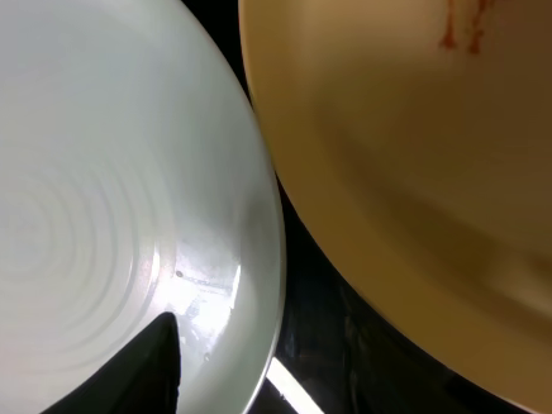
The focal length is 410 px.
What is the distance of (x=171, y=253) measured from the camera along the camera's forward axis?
0.115 meters

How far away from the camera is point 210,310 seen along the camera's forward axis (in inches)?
4.54

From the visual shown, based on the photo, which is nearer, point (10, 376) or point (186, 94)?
point (186, 94)

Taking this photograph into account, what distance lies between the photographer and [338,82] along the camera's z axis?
102 millimetres

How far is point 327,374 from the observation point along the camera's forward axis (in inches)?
4.86

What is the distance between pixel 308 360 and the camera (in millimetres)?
123

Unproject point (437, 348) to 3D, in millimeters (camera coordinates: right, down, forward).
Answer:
(36, 32, 94)

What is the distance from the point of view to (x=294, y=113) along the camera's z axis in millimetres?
100

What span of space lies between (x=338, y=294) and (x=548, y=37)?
80 millimetres

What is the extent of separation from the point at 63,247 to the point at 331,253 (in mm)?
81

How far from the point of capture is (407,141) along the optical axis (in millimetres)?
102

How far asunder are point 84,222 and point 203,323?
4.6cm

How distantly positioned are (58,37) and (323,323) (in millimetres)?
111

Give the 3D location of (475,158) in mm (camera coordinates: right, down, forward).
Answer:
(48, -12, 100)

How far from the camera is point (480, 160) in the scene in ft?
0.329

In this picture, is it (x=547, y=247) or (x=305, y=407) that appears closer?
(x=547, y=247)

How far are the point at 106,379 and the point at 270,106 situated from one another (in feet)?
0.217

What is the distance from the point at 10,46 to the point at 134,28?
42mm

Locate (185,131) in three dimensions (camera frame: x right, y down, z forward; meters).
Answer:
(-0.024, -0.020, 0.107)

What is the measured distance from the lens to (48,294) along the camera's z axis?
0.125 metres

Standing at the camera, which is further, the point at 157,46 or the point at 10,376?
the point at 10,376
